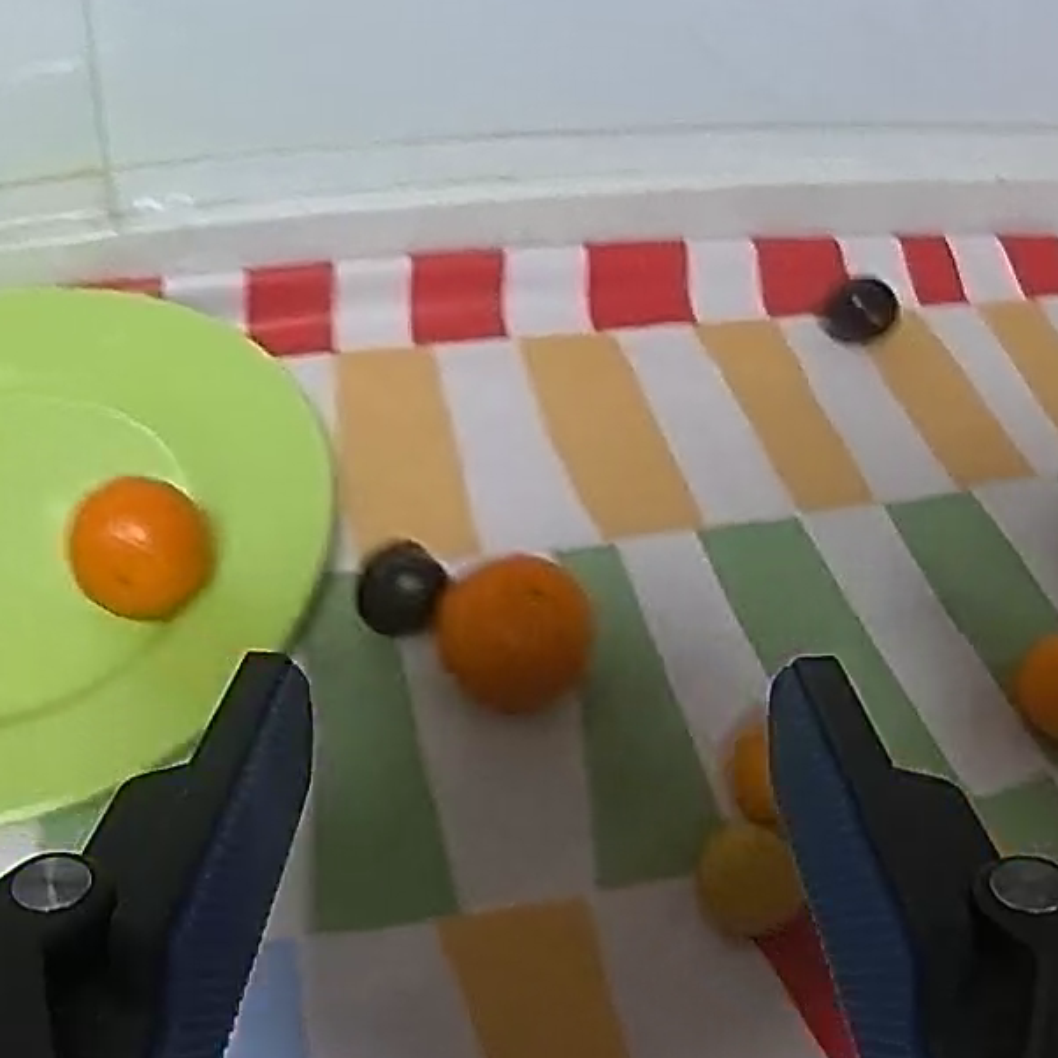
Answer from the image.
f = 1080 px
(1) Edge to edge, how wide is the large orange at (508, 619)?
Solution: Side to side, the width of the large orange at (508, 619) is about 4.0cm.
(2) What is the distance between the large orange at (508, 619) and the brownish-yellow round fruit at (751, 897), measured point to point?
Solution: The Euclidean distance from the large orange at (508, 619) to the brownish-yellow round fruit at (751, 897) measures 9.1cm.
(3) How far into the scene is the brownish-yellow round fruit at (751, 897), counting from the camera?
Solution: The camera sees the brownish-yellow round fruit at (751, 897) at a depth of 22.4cm.
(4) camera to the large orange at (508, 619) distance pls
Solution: The camera is separated from the large orange at (508, 619) by 26.7cm.
